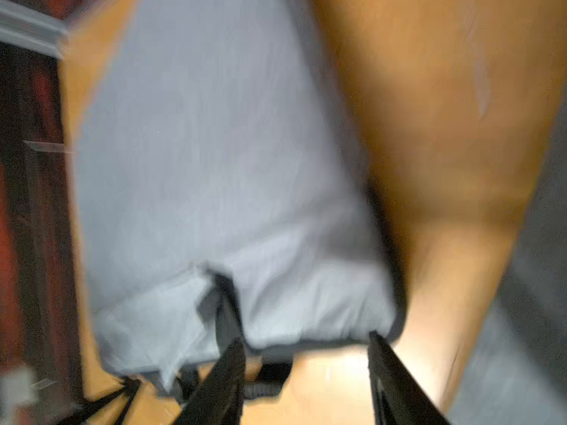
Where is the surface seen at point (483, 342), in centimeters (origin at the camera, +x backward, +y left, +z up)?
(-11.5, -9.4, -5.6)

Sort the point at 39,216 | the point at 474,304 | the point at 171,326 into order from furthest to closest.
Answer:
the point at 39,216, the point at 171,326, the point at 474,304

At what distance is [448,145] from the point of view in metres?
0.117

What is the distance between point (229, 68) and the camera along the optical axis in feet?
0.525

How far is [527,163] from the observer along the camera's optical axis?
0.101 meters

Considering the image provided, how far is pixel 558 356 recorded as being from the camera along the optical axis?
0.097 metres

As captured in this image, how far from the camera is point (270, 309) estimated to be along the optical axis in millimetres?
160

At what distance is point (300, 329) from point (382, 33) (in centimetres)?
16.1

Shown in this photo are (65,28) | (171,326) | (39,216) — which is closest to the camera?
(171,326)

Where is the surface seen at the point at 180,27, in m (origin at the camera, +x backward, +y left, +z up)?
(-0.187, 0.075, 0.126)

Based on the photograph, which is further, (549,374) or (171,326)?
(171,326)

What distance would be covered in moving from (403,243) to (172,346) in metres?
0.202

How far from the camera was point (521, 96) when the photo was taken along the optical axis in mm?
100

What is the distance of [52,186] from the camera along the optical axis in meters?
0.552

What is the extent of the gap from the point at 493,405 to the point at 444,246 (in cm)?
7.0

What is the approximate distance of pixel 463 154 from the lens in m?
0.114

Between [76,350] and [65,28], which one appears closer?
[65,28]

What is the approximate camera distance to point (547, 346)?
99 millimetres

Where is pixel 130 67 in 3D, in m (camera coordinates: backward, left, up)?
(-0.231, 0.136, 0.121)

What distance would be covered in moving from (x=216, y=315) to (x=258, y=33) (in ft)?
0.561

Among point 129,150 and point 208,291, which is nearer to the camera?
point 208,291

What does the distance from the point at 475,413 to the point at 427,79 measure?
0.501 feet

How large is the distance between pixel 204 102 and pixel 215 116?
0.016 m
